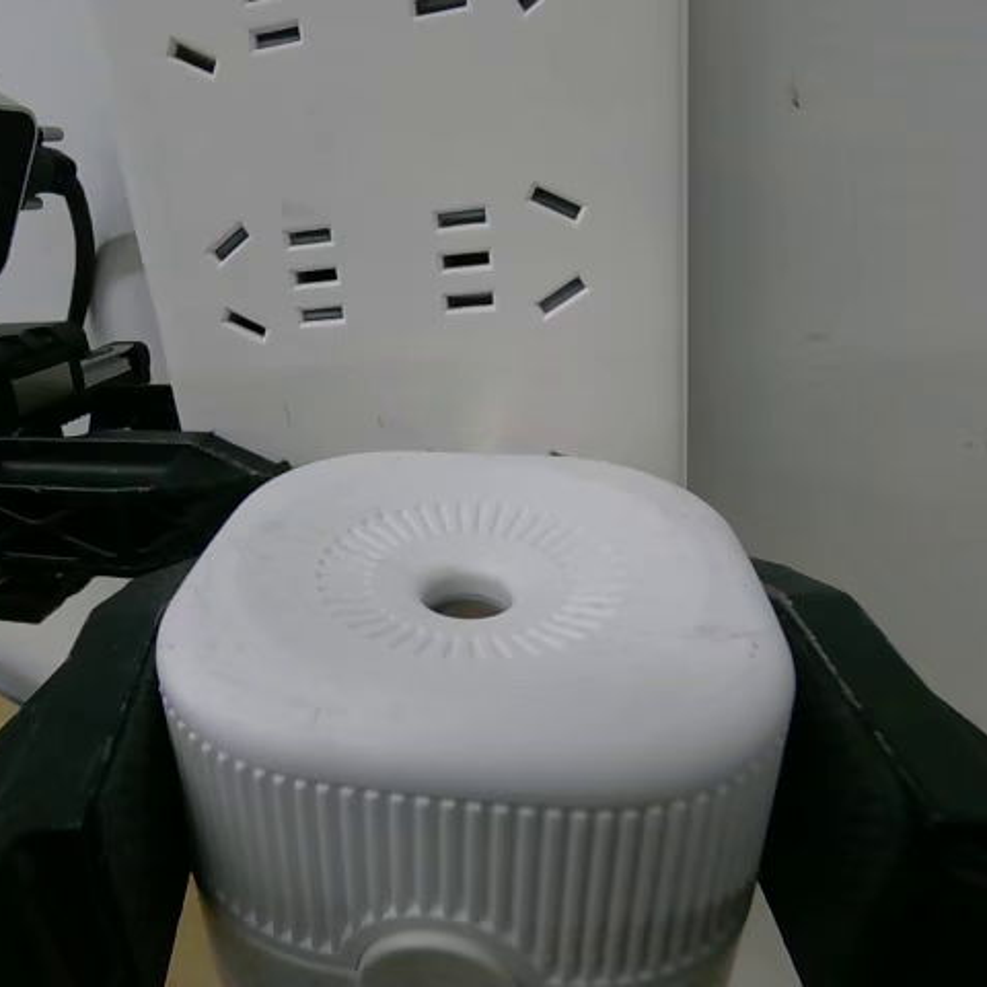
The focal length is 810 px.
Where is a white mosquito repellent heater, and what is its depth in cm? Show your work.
Position in the image: (478, 689)
Endpoints: (169, 719), (786, 719)
Size in the image = 786 - 169 = 617 px
True size ≈ 5.0 cm
Distance = focal length · true size / size in the image = 810 · 5.0 / 617 = 6.6 cm
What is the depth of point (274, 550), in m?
0.08
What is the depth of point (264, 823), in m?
0.06
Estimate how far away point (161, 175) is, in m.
0.12
